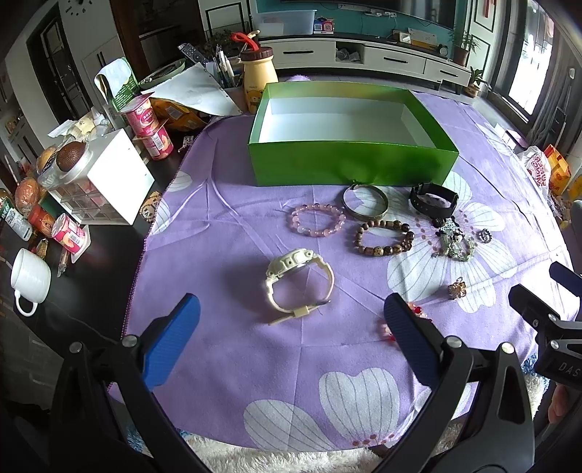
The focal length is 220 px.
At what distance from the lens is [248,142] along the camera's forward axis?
239 mm

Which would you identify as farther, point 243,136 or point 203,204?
point 243,136

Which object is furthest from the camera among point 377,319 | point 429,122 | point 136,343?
point 429,122

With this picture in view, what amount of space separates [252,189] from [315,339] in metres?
0.203

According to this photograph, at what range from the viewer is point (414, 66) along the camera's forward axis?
4.394ft

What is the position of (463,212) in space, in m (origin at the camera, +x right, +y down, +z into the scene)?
(0.252, -0.026, 0.256)

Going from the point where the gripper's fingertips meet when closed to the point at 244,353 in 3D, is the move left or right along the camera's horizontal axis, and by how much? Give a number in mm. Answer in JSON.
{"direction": "left", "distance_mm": 44}

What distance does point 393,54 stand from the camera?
128.1 centimetres

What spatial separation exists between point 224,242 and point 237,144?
0.188 meters

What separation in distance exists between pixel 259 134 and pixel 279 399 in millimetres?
318

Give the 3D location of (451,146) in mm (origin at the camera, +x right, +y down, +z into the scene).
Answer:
(221, -116, 233)

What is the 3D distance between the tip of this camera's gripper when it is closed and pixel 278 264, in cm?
6.7

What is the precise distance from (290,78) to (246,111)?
18.2 cm

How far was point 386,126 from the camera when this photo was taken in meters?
0.366

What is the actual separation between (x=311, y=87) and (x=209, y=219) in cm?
29.4

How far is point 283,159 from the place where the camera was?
0.256 meters

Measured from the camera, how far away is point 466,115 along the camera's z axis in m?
0.426

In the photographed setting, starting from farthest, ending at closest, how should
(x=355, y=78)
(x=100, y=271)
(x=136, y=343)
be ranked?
(x=355, y=78) → (x=100, y=271) → (x=136, y=343)

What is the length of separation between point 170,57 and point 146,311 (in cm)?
367.8

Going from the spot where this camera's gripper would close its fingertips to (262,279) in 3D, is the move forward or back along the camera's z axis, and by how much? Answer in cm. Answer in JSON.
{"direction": "forward", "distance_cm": 9.8}

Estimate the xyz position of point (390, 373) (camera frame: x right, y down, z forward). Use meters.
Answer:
(0.095, 0.137, 0.166)

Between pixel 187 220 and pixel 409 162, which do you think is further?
pixel 187 220

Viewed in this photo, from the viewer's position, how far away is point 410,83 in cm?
151.6

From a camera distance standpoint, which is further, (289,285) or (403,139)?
(403,139)

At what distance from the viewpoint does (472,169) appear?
307mm

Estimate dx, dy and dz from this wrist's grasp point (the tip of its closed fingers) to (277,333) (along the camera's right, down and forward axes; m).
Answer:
(-0.013, 0.063, 0.067)

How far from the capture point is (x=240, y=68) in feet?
1.361
